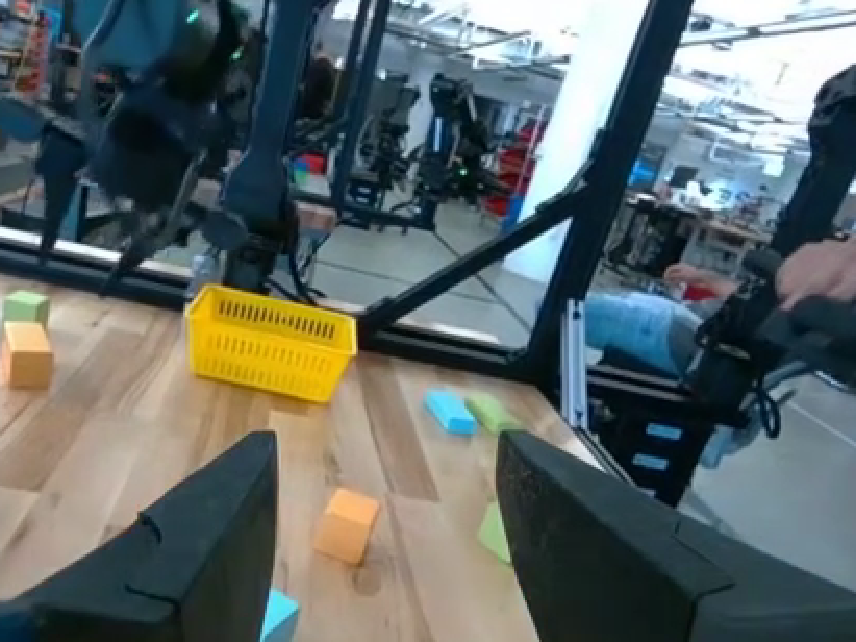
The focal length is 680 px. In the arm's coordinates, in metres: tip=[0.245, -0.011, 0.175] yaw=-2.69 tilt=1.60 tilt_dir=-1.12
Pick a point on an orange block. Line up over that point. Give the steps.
Orange block: at (353, 509)
Where the gripper would land: below the picture
Offset right in the picture ≈ 0.039 m
Offset up in the picture ≈ 0.258 m
Picture right, in the arm's axes = (cos(yaw), sin(yaw)) = (cos(-2.69), sin(-2.69)) = (-0.900, -0.436)
Picture up, in the arm's axes = (-sin(yaw), cos(yaw)) = (0.436, -0.900)
Move = offset right × picture right + offset up × picture up = 0.039 × (-0.900, -0.436) + 0.258 × (0.436, -0.900) = (0.077, -0.249) m
Goal = tip + move = (0.245, -0.011) + (0.077, -0.249) = (0.322, -0.260) m
Length of the move = √(0.077² + (-0.249)²) = 0.261 m
Lined up to begin with (within 0.02 m)? 0.261 ≥ 0.02, so no
